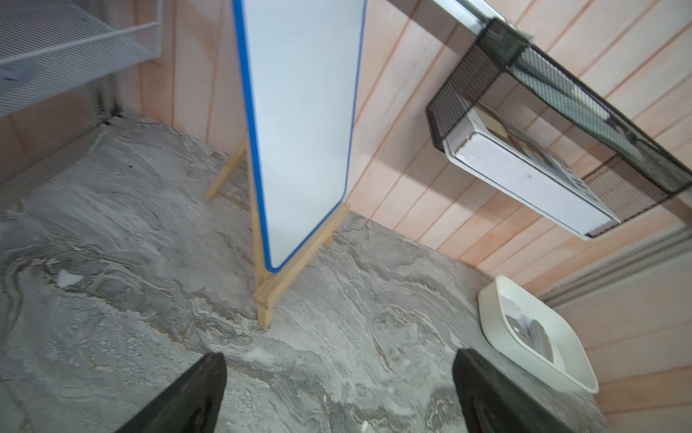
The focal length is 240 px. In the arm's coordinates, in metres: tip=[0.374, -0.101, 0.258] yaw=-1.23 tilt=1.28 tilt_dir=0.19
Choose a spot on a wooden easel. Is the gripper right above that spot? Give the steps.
Wooden easel: at (272, 284)
Going straight down, the gripper lands at: (237, 431)
Gap right in the picture ~ -0.007 m (measured parallel to the ground, though from here the point appears right of the landing spot)
Gap up in the picture ~ 0.115 m
Picture right, in the arm's axes = (cos(yaw), sin(yaw)) = (cos(-1.23), sin(-1.23)) = (0.334, -0.942)
Picture up, in the arm's axes = (-sin(yaw), cos(yaw)) = (0.942, 0.334)
Move = gap right * picture right + gap up * picture up = -0.007 * (0.334, -0.942) + 0.115 * (0.942, 0.334) = (0.106, 0.045) m
Target = tip + move = (0.374, -0.101) + (0.106, 0.045) = (0.480, -0.056) m
Distance to move = sqrt(0.106**2 + 0.045**2) = 0.115 m
Lined up (within 0.02 m)? 0.115 >= 0.02, so no
